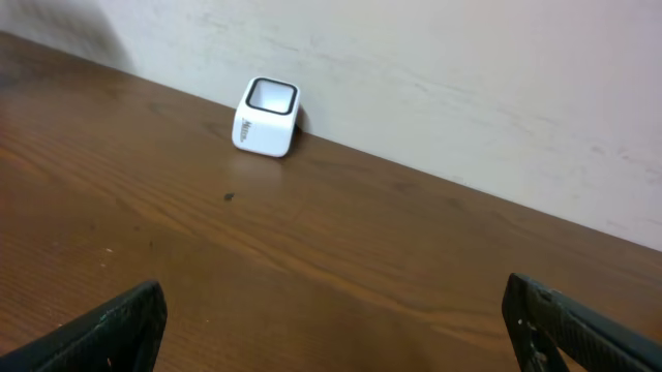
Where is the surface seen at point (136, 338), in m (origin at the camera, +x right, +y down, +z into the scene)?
(-0.048, 0.038, 0.083)

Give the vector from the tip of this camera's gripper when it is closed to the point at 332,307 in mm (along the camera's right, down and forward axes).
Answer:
(4, 76, 209)

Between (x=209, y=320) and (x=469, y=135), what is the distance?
1.566 feet

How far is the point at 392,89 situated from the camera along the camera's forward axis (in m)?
0.553

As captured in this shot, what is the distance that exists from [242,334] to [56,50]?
2.486 ft

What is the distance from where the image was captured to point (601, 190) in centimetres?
54.2

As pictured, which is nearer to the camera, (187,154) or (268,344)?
(268,344)

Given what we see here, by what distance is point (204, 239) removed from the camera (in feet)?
1.105

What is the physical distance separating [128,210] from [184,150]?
0.479 ft

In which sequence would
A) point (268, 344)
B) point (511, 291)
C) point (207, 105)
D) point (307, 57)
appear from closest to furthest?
point (511, 291) < point (268, 344) < point (307, 57) < point (207, 105)

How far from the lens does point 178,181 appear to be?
1.337ft

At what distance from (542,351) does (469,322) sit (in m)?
0.275

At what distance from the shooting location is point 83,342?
66mm

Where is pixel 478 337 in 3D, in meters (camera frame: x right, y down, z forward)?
(0.142, 0.144, 0.314)

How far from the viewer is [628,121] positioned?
0.490 m

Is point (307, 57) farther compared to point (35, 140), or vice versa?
point (307, 57)

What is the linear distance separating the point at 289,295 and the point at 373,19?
426mm

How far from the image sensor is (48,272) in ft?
0.874

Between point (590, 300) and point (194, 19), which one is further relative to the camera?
point (194, 19)

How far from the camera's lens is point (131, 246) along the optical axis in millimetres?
308

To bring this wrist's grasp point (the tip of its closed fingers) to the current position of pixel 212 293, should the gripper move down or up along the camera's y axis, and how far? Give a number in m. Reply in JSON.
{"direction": "down", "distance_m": 0.058}

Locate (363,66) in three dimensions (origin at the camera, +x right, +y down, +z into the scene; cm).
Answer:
(5.8, -19.3, 54.9)

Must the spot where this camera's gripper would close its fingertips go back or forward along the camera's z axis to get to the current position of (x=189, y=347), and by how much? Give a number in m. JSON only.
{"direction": "forward", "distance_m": 0.147}

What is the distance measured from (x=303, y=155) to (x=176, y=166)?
0.195m

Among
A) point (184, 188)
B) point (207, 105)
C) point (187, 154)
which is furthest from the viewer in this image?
point (207, 105)

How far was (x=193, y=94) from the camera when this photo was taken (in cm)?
65.6

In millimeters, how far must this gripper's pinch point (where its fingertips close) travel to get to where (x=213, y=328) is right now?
202
